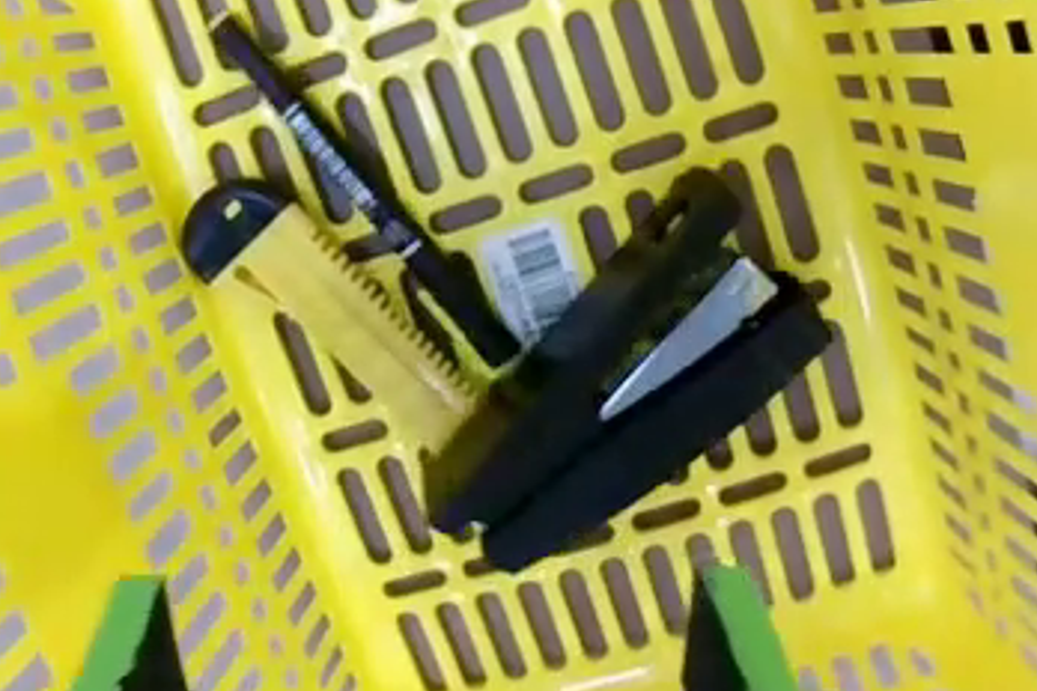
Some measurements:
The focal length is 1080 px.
Which half of the frame is the better place to drop a tool that must not touch the black stapler, left or right? Left.
Which side of the image centre is crowded by the black stapler, right or left? Right.
